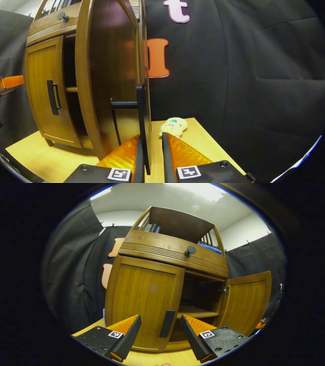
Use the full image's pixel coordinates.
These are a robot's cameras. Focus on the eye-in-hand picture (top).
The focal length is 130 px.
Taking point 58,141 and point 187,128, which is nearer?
point 58,141

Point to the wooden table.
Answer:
(55, 160)

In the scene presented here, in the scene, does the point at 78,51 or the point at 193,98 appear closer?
the point at 78,51

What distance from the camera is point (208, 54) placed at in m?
0.819

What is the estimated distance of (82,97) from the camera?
10.8cm

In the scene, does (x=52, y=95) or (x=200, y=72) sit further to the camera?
(x=200, y=72)

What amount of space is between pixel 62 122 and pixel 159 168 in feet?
1.496

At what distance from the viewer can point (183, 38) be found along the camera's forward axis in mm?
798

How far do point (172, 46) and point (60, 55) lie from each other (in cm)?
69.7

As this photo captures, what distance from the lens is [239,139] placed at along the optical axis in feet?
2.404

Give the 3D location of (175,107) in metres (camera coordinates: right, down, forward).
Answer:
(0.104, 0.142, 0.930)

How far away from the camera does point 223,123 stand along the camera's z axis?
34.36 inches

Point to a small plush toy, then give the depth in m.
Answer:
(173, 126), 0.705 m

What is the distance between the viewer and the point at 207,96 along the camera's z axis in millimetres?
891

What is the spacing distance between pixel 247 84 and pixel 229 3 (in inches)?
27.96

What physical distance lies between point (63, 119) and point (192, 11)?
3.588ft

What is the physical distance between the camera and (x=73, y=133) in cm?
38.8

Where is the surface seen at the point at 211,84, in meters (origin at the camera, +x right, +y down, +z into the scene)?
(0.358, -0.054, 0.867)

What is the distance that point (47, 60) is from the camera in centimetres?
30.0
